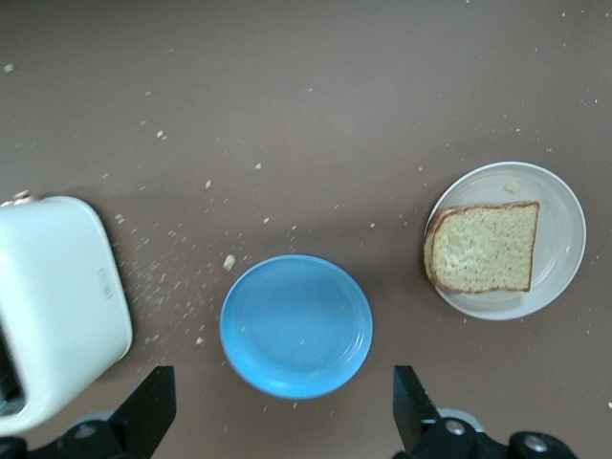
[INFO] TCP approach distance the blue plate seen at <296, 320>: 13 in
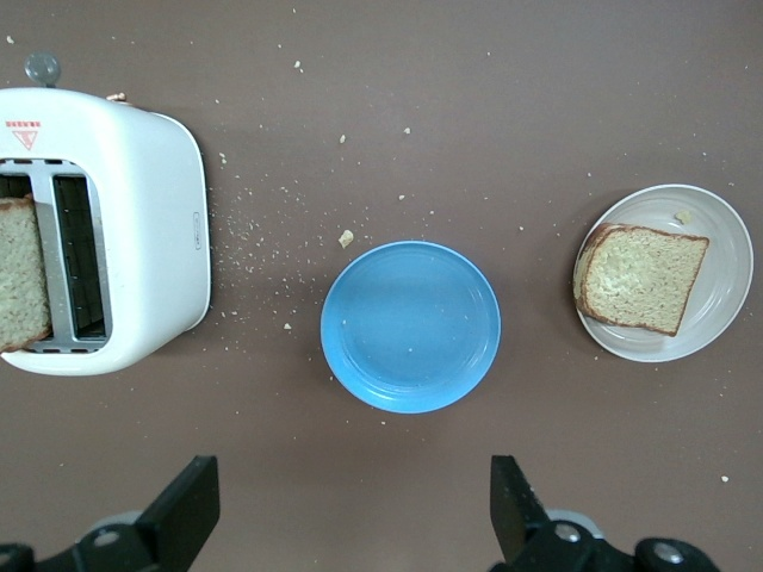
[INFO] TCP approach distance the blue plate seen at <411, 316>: 14 in
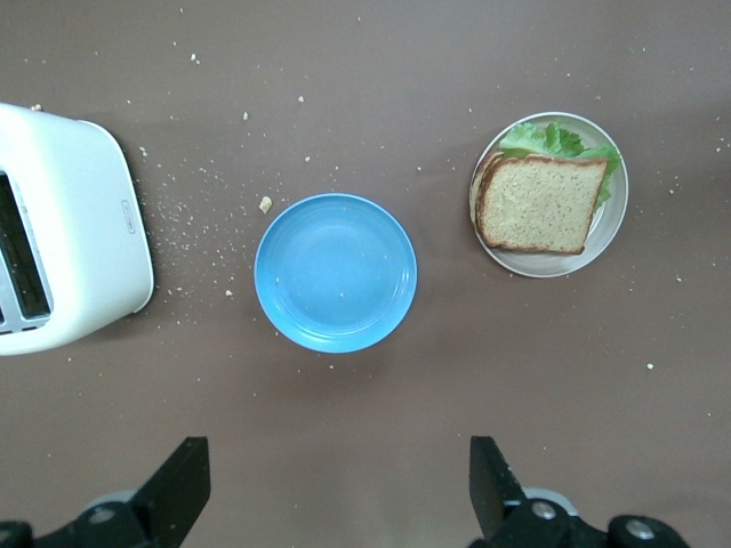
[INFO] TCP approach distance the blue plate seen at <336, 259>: 16 in
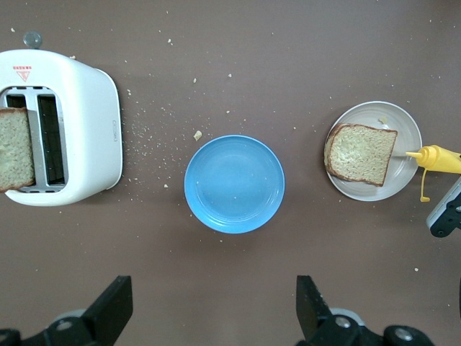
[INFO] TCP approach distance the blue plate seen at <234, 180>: 16 in
